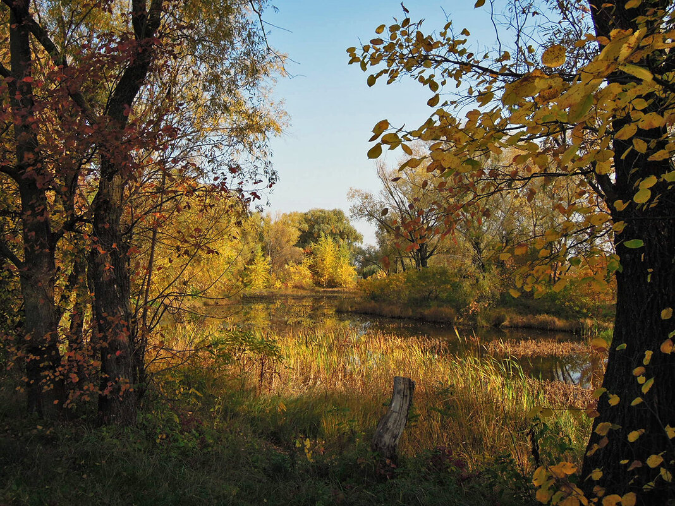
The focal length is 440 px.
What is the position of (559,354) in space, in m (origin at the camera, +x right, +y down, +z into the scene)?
(6.82, 3.13, 13.43)

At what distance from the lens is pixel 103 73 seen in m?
3.97

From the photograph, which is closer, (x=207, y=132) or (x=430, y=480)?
(x=430, y=480)

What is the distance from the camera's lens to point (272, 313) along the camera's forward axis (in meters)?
22.4

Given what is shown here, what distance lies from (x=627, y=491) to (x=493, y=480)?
1163mm

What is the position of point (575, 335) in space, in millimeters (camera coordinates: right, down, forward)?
(9455, 3290, 17375)

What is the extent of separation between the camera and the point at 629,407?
2.75 metres

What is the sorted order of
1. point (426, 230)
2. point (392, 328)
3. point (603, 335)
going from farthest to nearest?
point (392, 328) → point (603, 335) → point (426, 230)

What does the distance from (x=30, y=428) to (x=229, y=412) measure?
83.3 inches

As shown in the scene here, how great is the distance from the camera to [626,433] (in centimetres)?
273

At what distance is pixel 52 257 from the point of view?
4637 millimetres

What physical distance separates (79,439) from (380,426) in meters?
2.88

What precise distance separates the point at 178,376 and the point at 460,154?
16.4ft

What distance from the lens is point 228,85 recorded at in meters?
5.34

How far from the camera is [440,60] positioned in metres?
2.68

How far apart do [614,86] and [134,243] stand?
574 centimetres

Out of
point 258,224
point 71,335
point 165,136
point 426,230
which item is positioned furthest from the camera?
point 258,224

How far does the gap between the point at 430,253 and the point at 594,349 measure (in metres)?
22.2

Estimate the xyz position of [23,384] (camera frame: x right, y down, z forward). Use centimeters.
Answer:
(-385, 161, 536)

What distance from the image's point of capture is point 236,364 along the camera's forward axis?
23.0 ft

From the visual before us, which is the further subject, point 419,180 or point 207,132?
point 419,180

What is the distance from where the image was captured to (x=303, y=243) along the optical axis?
2234 inches

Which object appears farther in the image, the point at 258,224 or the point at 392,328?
the point at 392,328
